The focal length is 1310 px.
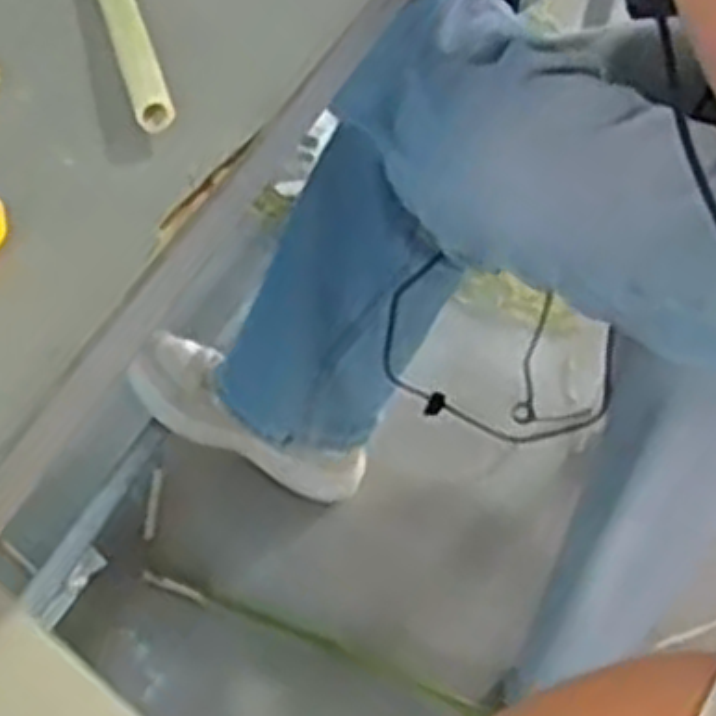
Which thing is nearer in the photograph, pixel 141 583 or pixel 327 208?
pixel 327 208

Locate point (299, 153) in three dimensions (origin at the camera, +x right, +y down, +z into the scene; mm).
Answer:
(-78, -273, 1735)

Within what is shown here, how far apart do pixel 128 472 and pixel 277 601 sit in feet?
0.658

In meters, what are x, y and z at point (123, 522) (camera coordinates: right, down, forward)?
(-0.236, 0.165, 1.319)

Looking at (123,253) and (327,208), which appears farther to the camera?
(327,208)

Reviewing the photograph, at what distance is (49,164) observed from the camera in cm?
43.3

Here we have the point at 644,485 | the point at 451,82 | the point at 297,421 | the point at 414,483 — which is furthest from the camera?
the point at 414,483

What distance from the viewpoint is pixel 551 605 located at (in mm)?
1171

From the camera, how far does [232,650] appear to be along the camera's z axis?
1232 mm

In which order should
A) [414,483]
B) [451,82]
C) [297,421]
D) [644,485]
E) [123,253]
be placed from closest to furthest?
[123,253] < [451,82] < [644,485] < [297,421] < [414,483]

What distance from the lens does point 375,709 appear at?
1.241 meters

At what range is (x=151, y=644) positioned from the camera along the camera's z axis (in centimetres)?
127.5

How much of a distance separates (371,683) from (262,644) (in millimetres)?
108

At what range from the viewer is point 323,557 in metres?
1.384

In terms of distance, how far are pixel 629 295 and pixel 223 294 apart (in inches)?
41.87

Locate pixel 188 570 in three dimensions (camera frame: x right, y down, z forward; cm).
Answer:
(-17.2, 21.4, 132.9)

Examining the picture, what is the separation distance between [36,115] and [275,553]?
0.960 m

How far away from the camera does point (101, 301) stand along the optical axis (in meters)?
0.380

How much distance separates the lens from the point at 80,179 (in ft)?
1.406

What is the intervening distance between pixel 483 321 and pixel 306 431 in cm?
37.1

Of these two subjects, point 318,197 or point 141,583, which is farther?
point 141,583

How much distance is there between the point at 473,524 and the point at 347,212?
0.457 metres

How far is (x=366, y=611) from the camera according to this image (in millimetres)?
1367
